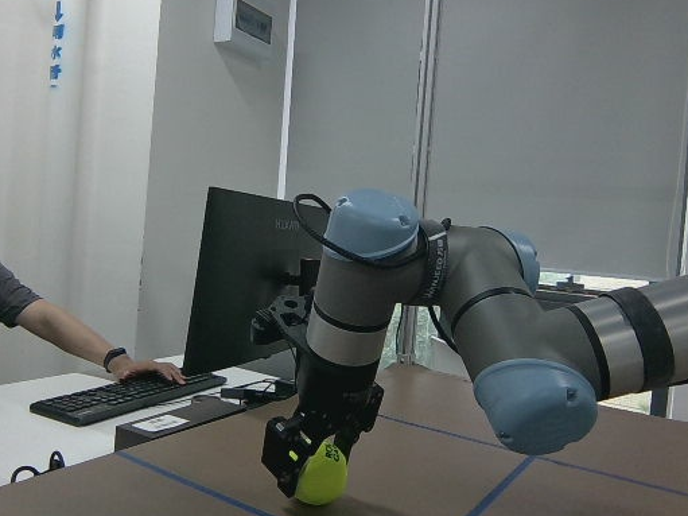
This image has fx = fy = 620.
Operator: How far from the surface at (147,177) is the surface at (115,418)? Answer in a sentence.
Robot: Taking depth into account, the surface at (115,418) and the surface at (147,177) are 1.30 meters apart.
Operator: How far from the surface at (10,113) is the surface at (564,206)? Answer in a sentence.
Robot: Taking depth into account, the surface at (564,206) and the surface at (10,113) are 2.19 meters apart.
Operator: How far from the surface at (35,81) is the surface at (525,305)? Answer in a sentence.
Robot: Taking depth into account, the surface at (525,305) and the surface at (35,81) are 2.50 meters apart.
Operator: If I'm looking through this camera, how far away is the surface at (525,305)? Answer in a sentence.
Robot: The camera sees the surface at (525,305) at a depth of 0.47 meters.
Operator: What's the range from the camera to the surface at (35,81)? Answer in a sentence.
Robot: Measured from the camera, the surface at (35,81) is 2.44 meters away.
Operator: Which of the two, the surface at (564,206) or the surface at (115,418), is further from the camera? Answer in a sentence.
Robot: Given the surface at (564,206) and the surface at (115,418), the farther one from the lens is the surface at (564,206).
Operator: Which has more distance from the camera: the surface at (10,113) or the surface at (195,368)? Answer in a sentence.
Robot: Of the two, the surface at (195,368) and the surface at (10,113), the farther is the surface at (10,113).
